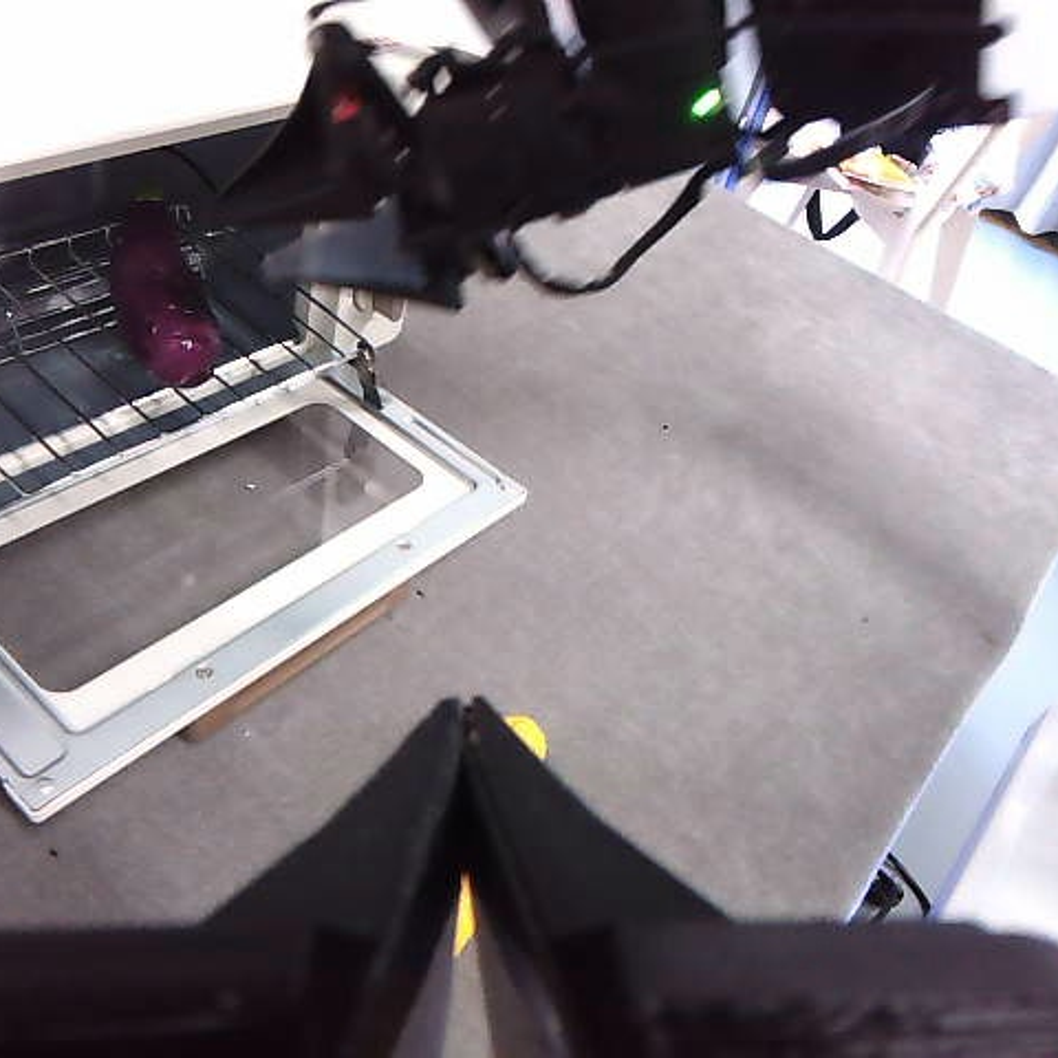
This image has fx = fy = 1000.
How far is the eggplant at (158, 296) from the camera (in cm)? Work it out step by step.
Real size ≈ 4.7 cm
Opposite edges: (117, 314), (198, 280)
Apparent size = √((198 - 117)² + (314 - 280)²) = 88 px
Distance = focal length · real size / apparent size = 1000 · 4.7 / 88 = 53.4 cm
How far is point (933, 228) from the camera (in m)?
1.909
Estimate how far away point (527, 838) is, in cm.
9.1
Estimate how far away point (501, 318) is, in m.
0.746
